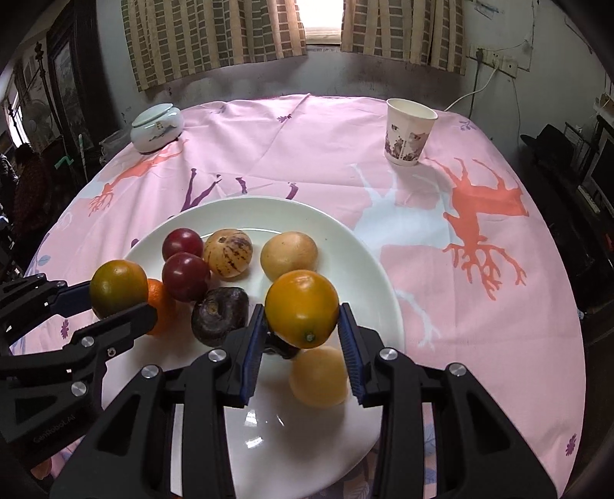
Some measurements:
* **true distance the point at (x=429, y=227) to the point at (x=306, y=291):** 6.8 inches
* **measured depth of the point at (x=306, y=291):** 4.2 inches
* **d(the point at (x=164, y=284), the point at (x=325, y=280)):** 5.1 inches
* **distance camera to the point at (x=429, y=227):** 8.6 inches
